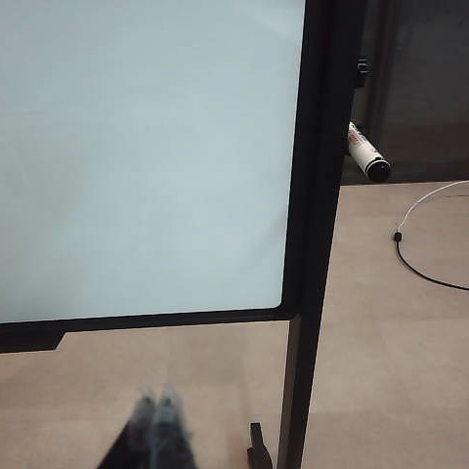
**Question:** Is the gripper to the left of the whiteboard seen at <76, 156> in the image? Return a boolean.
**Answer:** false

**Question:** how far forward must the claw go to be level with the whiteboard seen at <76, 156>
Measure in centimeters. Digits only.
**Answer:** 26.9

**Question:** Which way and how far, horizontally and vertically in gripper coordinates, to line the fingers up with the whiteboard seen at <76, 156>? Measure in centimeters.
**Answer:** 9.3 left, then 5.1 down

